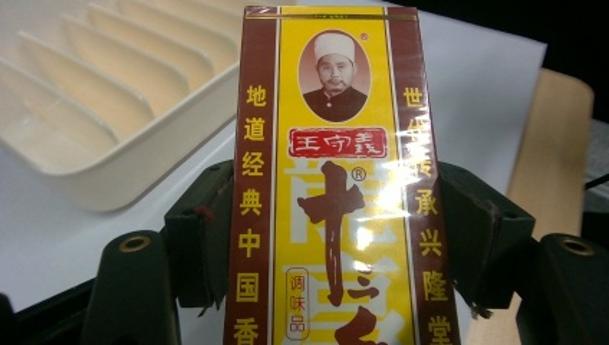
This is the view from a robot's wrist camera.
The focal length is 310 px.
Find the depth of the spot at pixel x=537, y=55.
Close to 12.9 inches.
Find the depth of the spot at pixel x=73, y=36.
Close to 9.2 inches.
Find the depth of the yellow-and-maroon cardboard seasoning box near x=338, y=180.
Close to 3.1 inches.
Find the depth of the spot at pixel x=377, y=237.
Close to 3.0 inches.
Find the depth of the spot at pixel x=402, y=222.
Close to 3.0 inches.
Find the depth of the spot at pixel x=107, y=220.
Close to 7.6 inches.
